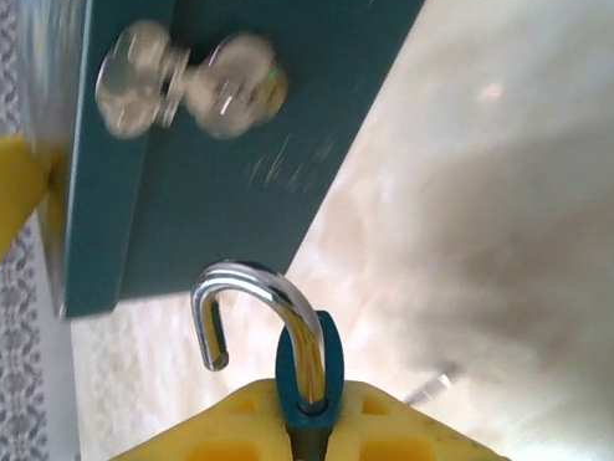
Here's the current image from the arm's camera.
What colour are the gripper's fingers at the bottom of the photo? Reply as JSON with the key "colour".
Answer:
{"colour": "yellow"}
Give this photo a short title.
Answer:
Open padlock held near a metal latch
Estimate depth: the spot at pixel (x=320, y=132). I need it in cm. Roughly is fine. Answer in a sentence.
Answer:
The camera's distance to the spot at pixel (x=320, y=132) comes out to 13 cm.
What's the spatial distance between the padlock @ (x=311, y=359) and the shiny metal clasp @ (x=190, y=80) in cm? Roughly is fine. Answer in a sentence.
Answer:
In the real scene, the padlock @ (x=311, y=359) and the shiny metal clasp @ (x=190, y=80) are separated by 6 cm, point to point.
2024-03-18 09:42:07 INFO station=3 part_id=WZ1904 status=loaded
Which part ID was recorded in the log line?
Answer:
The part ID recorded was WZ1904.
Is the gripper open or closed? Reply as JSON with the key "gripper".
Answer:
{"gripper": "closed"}
